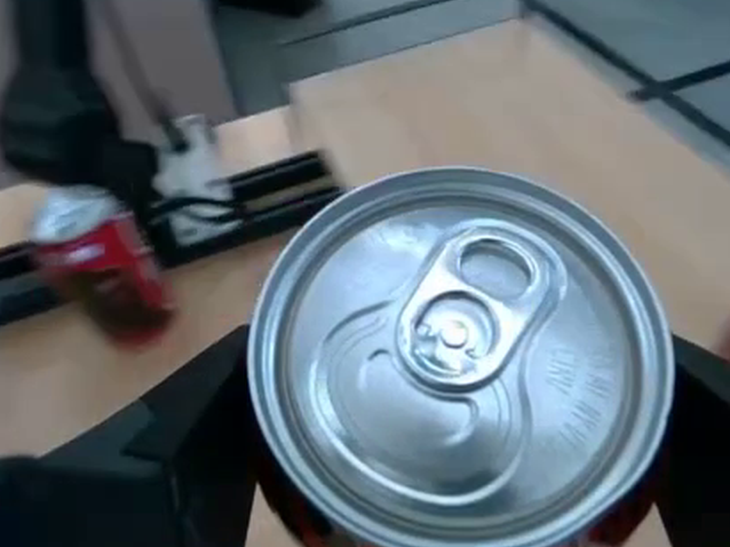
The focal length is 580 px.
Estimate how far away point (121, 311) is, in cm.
42.2
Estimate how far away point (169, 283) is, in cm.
50.5
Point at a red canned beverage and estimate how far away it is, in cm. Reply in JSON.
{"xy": [95, 256], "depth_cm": 38.9}
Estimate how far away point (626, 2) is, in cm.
280.2
